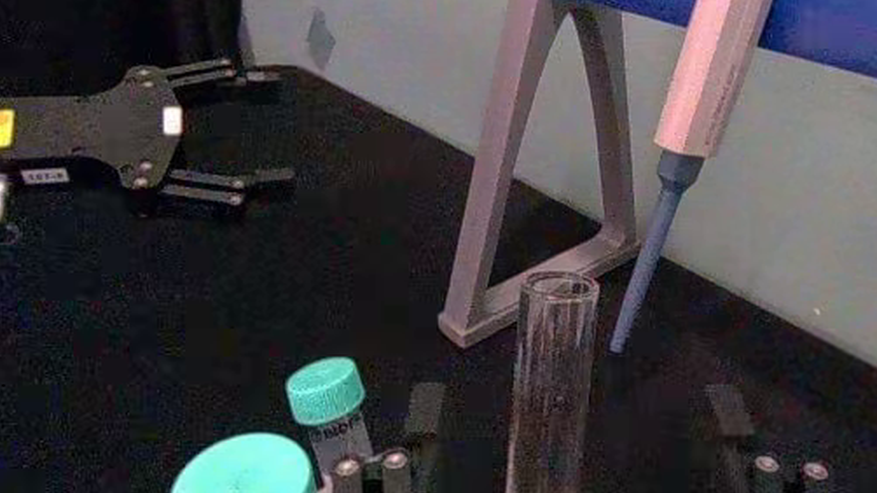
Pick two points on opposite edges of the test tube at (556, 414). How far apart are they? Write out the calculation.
Real span ~ 1.7 cm
Edge pixels: (512, 411), (586, 417)
Span in the image = sqrt((586 - 512)**2 + (417 - 411)**2) = 74 px
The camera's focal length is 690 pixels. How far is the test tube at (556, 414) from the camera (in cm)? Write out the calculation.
Distance = focal length * real span / span in the image = 690 * 1.7 / 74 = 15.9 cm
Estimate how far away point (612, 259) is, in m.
0.48
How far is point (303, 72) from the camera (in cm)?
83.7
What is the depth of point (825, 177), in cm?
40.3
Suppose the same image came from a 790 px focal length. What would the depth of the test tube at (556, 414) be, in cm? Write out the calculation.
Distance = focal length * real span / span in the image = 790 * 1.7 / 74 = 18.1 cm
